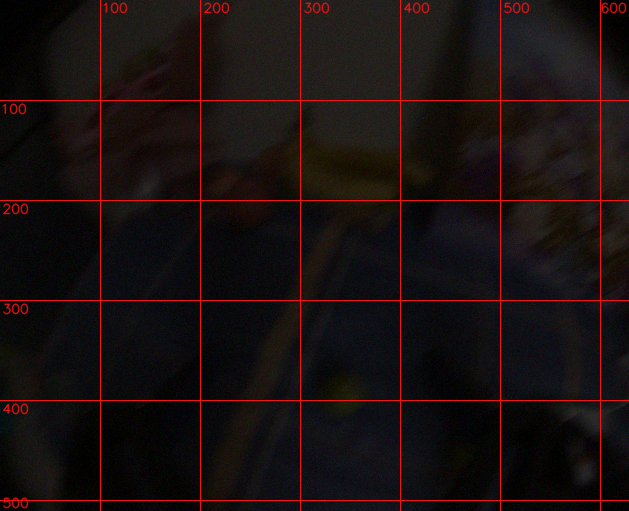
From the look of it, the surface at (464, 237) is 30cm from the camera.
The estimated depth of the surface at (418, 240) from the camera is 33cm.
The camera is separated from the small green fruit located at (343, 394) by 18cm.
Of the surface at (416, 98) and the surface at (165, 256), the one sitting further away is the surface at (165, 256).
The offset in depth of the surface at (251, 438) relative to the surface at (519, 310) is -7cm.
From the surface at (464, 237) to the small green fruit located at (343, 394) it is 27cm.
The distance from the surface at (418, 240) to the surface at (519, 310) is 19cm.
